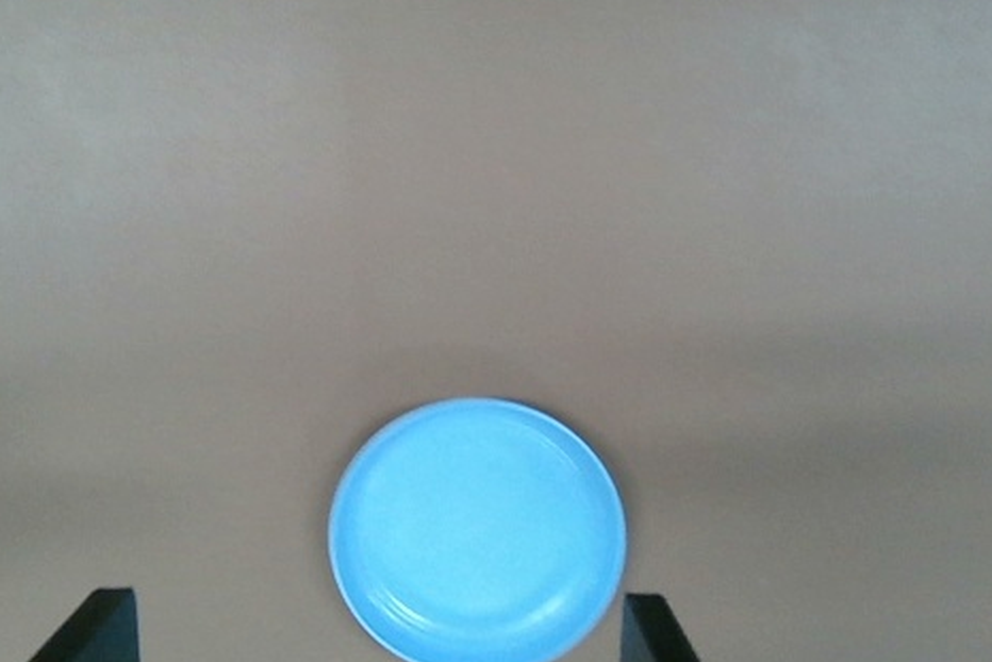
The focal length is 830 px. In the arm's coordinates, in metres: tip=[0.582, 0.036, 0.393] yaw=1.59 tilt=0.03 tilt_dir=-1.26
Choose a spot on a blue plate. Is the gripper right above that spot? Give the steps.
Blue plate: pixel (475, 533)
Going straight down, the gripper lands at: (435, 328)
Offset right in the picture ≈ 0.026 m
Offset up in the picture ≈ -0.141 m
Picture right, in the arm's axes = (cos(yaw), sin(yaw)) = (cos(1.59), sin(1.59)) = (-0.019, 1.000)
Picture up, in the arm's axes = (-sin(yaw), cos(yaw)) = (-1.000, -0.019)
Move = offset right × picture right + offset up × picture up = 0.026 × (-0.019, 1.000) + (-0.141) × (-1.000, -0.019) = (0.141, 0.029) m
New position = tip + move = (0.582, 0.036) + (0.141, 0.029) = (0.723, 0.065) m
Length of the move = √(0.141² + 0.029²) = 0.144 m
Lined up (within 0.02 m)? 0.144 ≥ 0.02, so no
